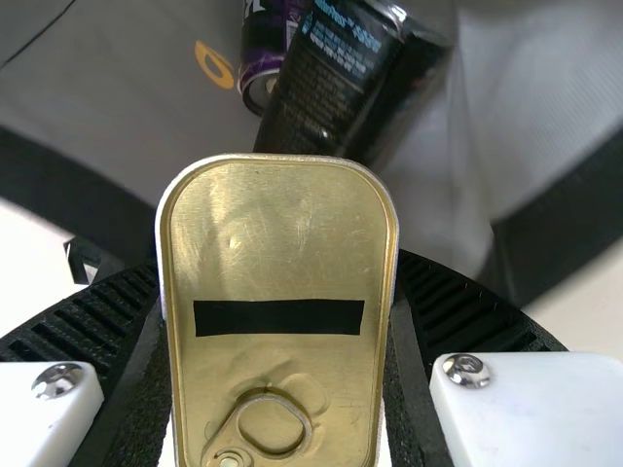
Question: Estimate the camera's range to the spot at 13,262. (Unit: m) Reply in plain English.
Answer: Roughly 0.264 m from the viewpoint.

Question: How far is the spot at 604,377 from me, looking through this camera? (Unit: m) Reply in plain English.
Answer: Roughly 0.060 m from the viewpoint.

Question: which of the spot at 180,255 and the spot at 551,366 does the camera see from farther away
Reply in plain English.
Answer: The spot at 180,255 is more distant.

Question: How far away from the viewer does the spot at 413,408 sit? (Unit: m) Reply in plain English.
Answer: It's roughly 0.065 m from the lens.

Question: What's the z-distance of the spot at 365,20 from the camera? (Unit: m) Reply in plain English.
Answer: I'd estimate 0.148 m.

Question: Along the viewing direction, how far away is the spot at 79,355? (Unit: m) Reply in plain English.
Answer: Close to 0.073 m.

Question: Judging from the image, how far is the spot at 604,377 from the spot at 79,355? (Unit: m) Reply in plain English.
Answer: I get 0.092 m.

